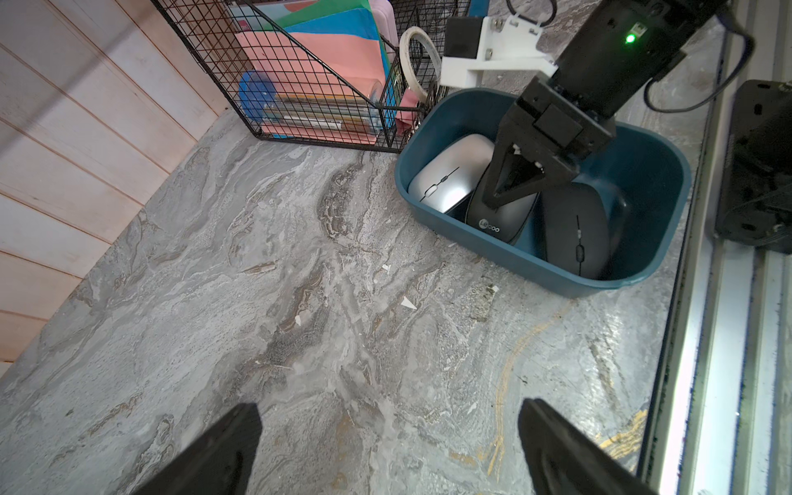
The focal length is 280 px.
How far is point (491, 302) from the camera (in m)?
0.288
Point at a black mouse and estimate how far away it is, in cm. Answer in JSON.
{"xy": [576, 231], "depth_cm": 27.1}
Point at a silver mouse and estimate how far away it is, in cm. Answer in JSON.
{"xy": [450, 180], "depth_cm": 30.0}
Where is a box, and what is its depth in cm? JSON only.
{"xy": [536, 266], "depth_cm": 23.6}
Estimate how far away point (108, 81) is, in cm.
40.5
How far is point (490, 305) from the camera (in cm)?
28.7
